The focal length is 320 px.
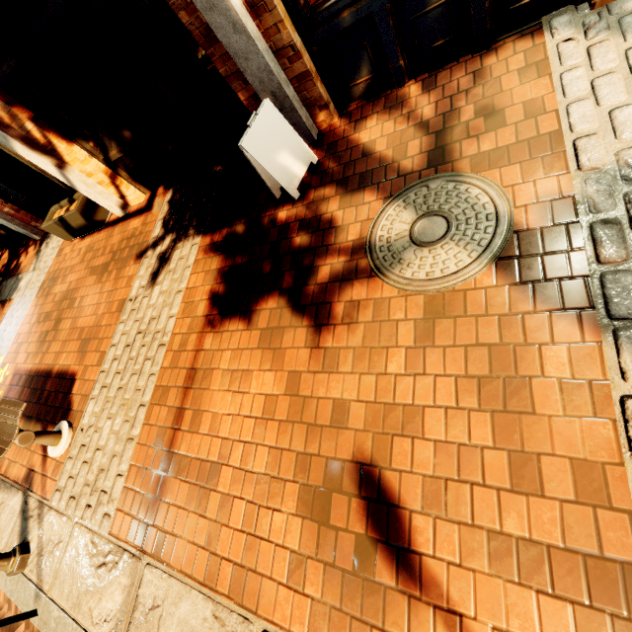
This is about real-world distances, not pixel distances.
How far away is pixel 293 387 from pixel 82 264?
5.63 m

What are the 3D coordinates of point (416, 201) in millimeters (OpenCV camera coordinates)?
(812, -923, 2559)

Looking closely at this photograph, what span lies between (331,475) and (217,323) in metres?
1.92

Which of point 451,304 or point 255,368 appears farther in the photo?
point 255,368

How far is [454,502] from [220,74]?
14.9 ft

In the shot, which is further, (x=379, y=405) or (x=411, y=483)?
(x=379, y=405)

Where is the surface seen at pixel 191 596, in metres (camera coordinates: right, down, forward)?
(-0.90, 2.03, 2.28)

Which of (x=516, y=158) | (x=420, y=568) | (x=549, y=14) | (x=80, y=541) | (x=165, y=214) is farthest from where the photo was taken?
(x=165, y=214)

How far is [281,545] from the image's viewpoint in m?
2.13

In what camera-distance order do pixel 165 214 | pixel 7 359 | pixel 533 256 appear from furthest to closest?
pixel 7 359 → pixel 165 214 → pixel 533 256

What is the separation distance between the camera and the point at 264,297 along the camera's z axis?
10.2ft

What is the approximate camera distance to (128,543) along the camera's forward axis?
281 centimetres

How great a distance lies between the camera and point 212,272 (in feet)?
12.2

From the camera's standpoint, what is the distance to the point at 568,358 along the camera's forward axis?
5.66 feet

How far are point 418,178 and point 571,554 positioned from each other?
8.57 ft

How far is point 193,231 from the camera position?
14.0ft

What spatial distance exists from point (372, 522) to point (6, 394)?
263 inches

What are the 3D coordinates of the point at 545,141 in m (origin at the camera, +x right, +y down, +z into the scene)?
(1.64, -1.25, 2.26)

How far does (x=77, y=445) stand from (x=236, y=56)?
178 inches

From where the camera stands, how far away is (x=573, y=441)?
159cm

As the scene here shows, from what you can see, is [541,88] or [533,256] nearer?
[533,256]

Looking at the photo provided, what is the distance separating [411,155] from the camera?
2.84 m

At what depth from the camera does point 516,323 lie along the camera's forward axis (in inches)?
75.3
